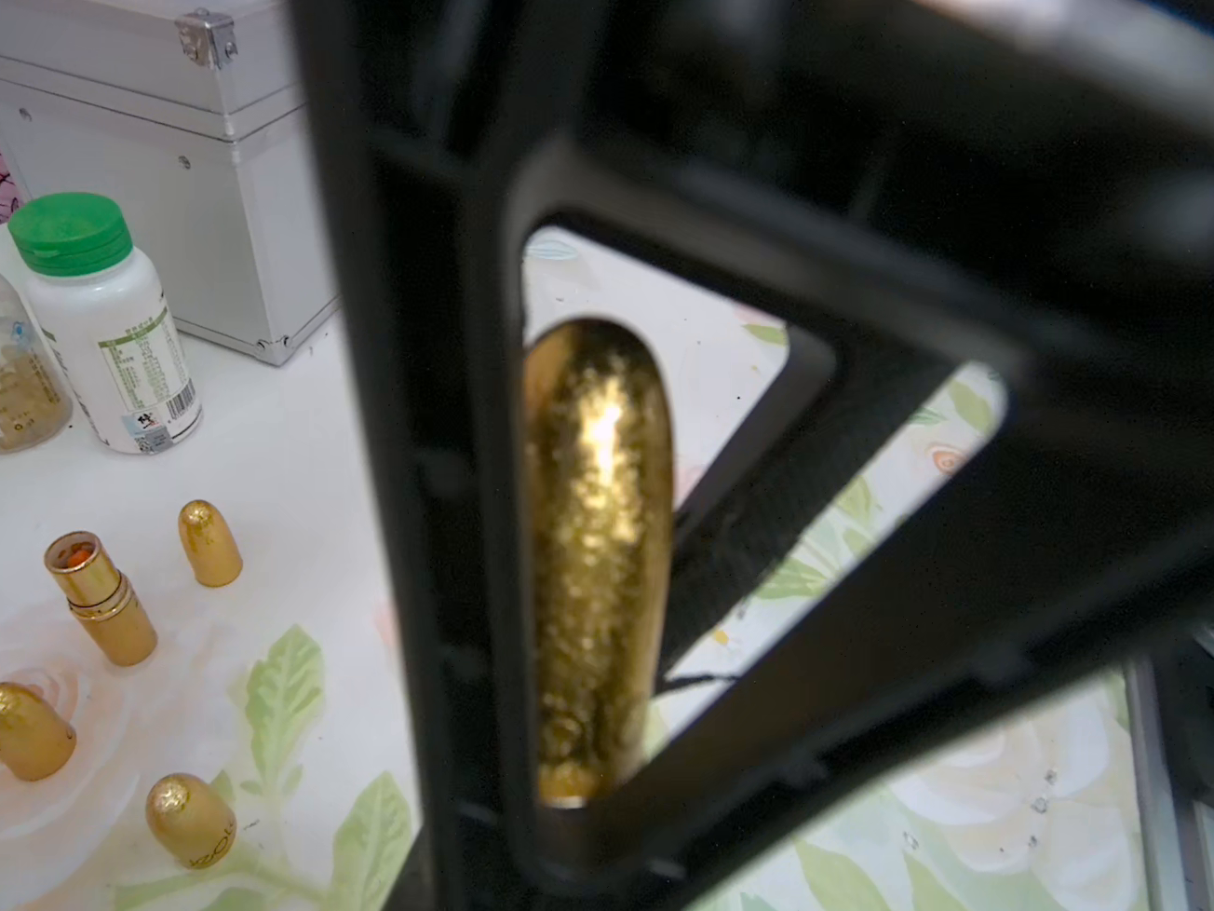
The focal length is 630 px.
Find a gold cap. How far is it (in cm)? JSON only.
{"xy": [208, 538], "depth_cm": 25.9}
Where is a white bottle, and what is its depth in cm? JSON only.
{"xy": [96, 297], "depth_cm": 26.3}
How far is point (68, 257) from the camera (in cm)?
25.2
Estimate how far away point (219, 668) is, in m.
0.25
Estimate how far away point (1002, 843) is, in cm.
24.0
